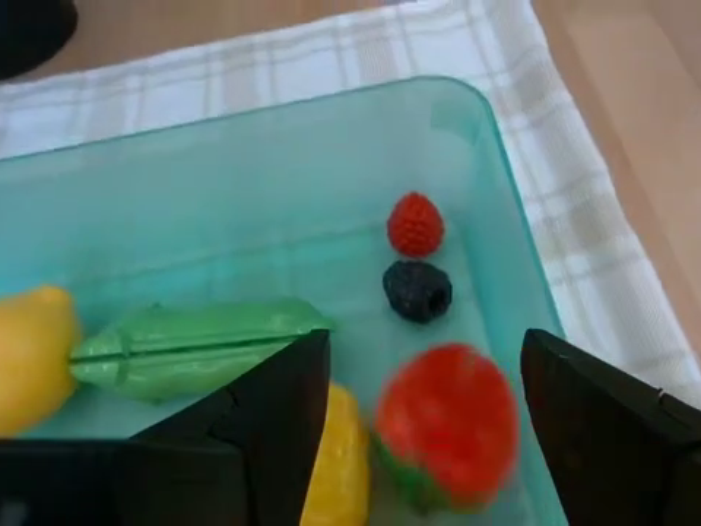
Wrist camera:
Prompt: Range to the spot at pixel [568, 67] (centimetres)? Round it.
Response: 24 centimetres

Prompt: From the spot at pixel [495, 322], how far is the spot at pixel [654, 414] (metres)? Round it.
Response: 0.11 metres

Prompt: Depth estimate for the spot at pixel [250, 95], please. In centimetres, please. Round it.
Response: 25 centimetres

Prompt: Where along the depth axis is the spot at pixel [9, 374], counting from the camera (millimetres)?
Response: 161 millimetres

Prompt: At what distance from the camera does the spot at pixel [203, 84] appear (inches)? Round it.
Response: 10 inches

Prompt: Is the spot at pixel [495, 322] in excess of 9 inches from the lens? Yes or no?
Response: no

